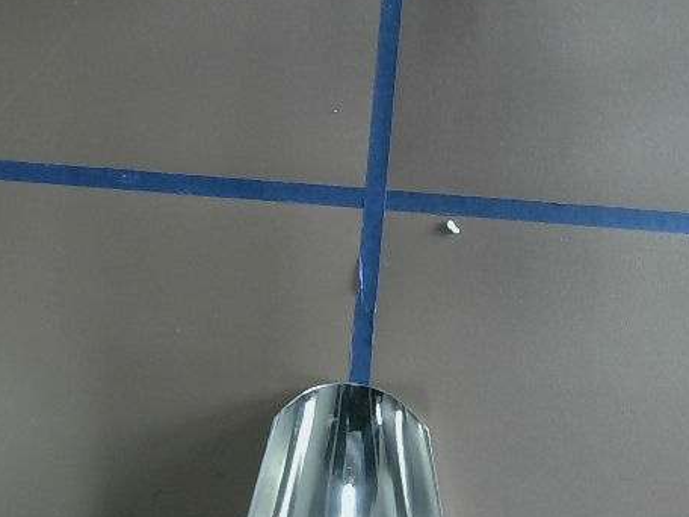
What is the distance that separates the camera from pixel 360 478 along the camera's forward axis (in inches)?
12.63

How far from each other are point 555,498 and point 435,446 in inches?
2.43

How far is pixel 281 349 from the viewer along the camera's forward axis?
340 millimetres

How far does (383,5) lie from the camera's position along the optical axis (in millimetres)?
343

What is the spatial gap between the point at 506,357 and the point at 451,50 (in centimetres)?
15.2

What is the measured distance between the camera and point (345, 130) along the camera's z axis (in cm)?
34.2

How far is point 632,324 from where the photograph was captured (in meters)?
0.34

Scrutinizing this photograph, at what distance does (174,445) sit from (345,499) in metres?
0.09

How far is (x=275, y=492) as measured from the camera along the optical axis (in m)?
0.32

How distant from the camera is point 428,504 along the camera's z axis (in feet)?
1.06

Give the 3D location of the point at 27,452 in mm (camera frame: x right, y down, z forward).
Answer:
(-154, 95, 340)

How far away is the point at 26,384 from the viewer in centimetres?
34.0

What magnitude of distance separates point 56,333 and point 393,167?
184 millimetres

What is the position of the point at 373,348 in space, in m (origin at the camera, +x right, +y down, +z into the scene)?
(0.014, 0.044, 0.340)

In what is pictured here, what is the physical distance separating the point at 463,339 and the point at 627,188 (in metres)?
0.11

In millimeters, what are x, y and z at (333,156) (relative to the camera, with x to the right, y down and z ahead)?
(-6, -50, 341)

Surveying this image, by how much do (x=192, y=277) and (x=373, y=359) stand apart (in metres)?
0.10

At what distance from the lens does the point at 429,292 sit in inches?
13.39
